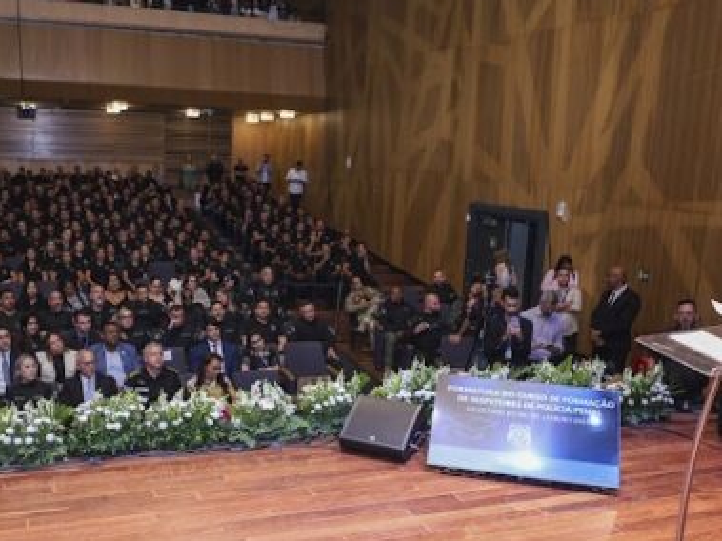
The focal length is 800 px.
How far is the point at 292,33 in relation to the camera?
14.6 m

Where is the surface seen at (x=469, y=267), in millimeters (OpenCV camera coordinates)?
(1359, -35, 10316)

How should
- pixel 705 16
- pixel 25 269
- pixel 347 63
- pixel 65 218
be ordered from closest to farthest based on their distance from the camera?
pixel 705 16 < pixel 25 269 < pixel 65 218 < pixel 347 63

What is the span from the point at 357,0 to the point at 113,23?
4.16 m

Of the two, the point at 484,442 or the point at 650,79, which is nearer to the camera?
the point at 484,442

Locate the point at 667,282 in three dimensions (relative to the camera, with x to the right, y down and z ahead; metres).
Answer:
(2.78, 0.11, 7.55)

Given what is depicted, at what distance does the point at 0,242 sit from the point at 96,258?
1.66 m

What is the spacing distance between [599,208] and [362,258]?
3.03 meters

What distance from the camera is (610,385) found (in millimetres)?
4712

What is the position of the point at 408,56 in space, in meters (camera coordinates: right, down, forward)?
(0.68, -3.16, 11.89)

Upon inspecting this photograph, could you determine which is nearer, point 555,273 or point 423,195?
point 555,273

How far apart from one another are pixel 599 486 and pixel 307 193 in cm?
1275

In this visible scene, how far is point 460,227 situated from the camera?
10.5 metres

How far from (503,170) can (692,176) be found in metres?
2.80

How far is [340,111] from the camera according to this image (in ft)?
46.9

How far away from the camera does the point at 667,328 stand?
735cm

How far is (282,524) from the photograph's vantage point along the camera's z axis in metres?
3.20

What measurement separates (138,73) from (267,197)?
10.6 feet

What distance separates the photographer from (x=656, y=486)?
3.77 m

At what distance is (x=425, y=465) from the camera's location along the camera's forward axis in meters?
3.87

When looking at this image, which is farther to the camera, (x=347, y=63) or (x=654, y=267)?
(x=347, y=63)

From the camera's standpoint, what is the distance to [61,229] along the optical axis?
1101cm

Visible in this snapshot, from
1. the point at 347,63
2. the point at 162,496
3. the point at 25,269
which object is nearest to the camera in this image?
the point at 162,496
